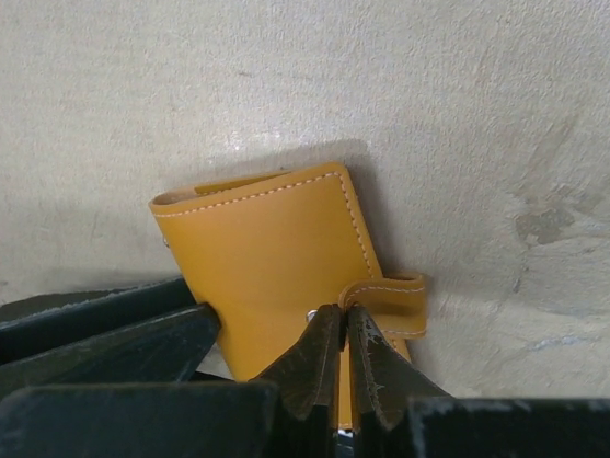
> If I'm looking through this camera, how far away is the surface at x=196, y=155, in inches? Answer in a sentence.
From where the picture was taken, the surface at x=196, y=155 is about 6.7 in away.
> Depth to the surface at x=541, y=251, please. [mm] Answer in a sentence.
Relative to the camera, the surface at x=541, y=251 sits at a depth of 137 mm.
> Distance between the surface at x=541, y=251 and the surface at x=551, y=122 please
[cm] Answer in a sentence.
The real-world distance between the surface at x=541, y=251 and the surface at x=551, y=122 is approximately 3.9 cm.
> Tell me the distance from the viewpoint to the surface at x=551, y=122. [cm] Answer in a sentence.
The depth of the surface at x=551, y=122 is 12.0 cm.
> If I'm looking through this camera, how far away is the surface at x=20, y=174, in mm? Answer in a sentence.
The distance from the camera to the surface at x=20, y=174 is 211 mm.
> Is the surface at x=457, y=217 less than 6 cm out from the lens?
No.
